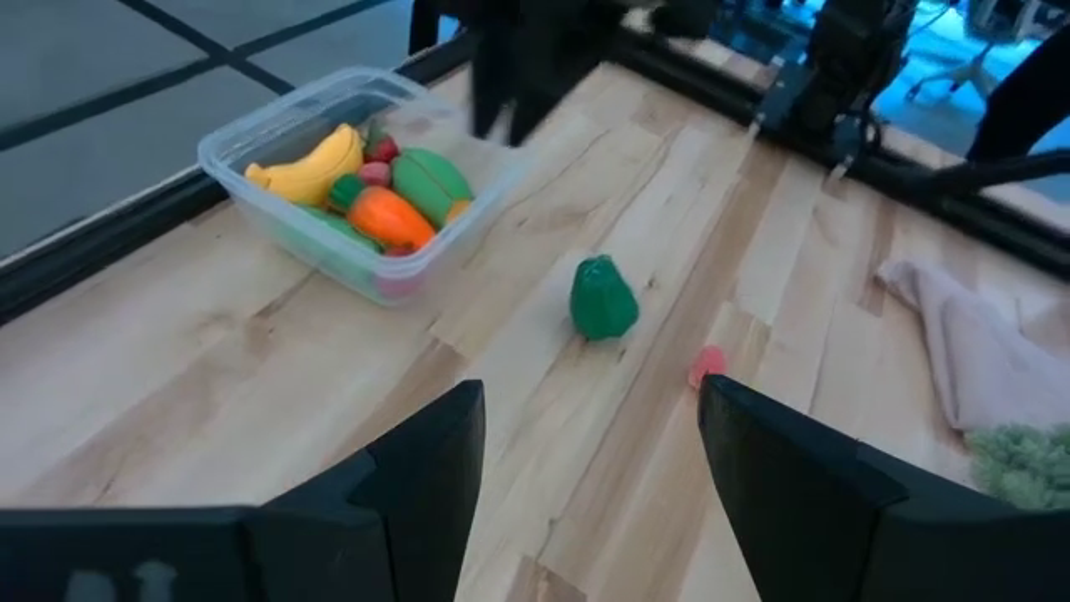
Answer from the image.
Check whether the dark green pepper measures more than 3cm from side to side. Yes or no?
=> yes
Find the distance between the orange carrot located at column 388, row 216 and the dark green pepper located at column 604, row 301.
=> 16.1cm
